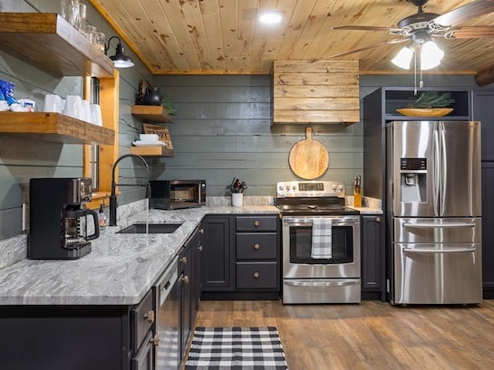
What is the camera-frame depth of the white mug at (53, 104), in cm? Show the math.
Edge pixels: (43, 105), (63, 105)
True size across the view ≈ 8.6 cm
Apparent size = 63 − 43 = 20 px
Focal length ≈ 380 px
Distance from the camera = focal length × true size ÷ apparent size = 380 × 8.6 ÷ 20 = 163.4 cm
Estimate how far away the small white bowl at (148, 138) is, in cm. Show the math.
Edge pixels: (139, 138), (159, 138)
True size across the view ≈ 17.9 cm
Apparent size = 159 − 139 = 20 px
Distance from the camera = focal length × true size ÷ apparent size = 380 × 17.9 ÷ 20 = 340.1 cm
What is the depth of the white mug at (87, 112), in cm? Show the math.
Edge pixels: (86, 100), (86, 121)
True size across the view ≈ 10.2 cm
Apparent size = 121 − 100 = 21 px
Distance from the camera = focal length × true size ÷ apparent size = 380 × 10.2 ÷ 21 = 184.6 cm
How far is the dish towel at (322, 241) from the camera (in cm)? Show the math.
Edge pixels: (321, 217), (321, 259)
True size across the view ≈ 38.7 cm
Apparent size = 259 − 217 = 42 px
Distance from the camera = focal length × true size ÷ apparent size = 380 × 38.7 ÷ 42 = 350.1 cm
